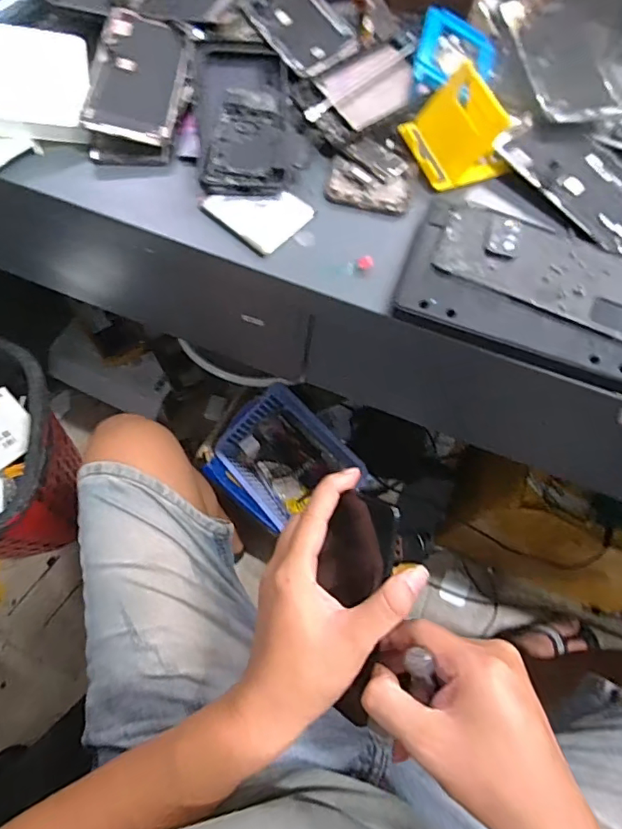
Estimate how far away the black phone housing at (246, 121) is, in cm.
43.2
